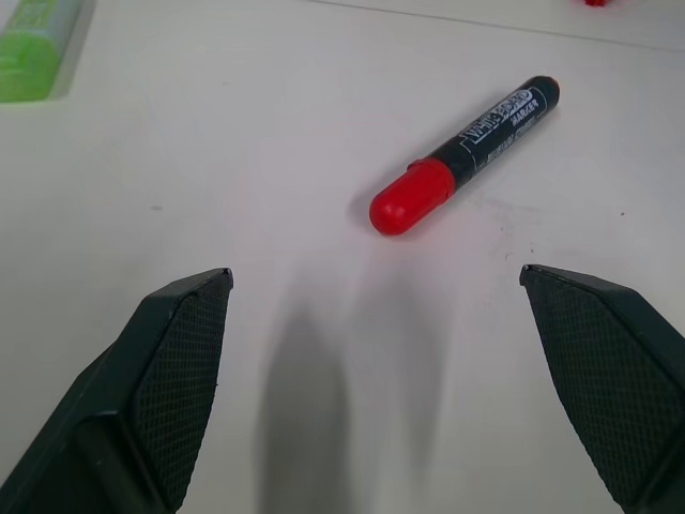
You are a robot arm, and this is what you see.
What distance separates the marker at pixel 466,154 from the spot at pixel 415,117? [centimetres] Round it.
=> 4 cm
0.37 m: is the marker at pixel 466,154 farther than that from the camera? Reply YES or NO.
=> NO
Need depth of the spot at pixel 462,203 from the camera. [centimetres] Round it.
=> 17 cm
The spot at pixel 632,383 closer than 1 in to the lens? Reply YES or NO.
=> NO
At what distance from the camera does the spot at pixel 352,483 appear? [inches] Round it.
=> 4 in
